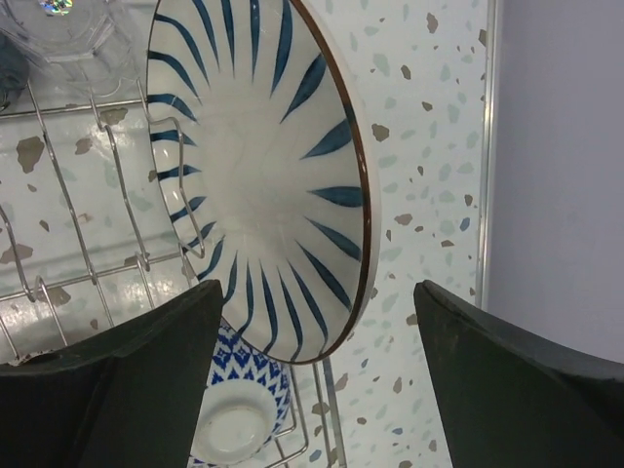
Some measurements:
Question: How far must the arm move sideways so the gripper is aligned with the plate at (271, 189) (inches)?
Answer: About 1 in left.

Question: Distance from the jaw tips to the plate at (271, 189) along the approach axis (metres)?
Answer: 0.06 m or so.

